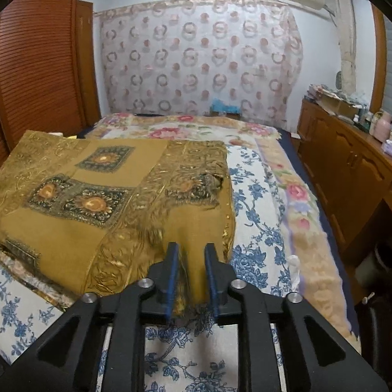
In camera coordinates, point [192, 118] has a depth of 4.4 feet.
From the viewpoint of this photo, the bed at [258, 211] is 0.8 feet away.
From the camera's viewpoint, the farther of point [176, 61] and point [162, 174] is point [176, 61].
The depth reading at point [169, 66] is 5.4 feet.
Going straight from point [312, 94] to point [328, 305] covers 6.1 feet.
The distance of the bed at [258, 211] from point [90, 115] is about 5.3 feet.
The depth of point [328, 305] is 1.1 feet.
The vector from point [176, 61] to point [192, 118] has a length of 3.0 feet.
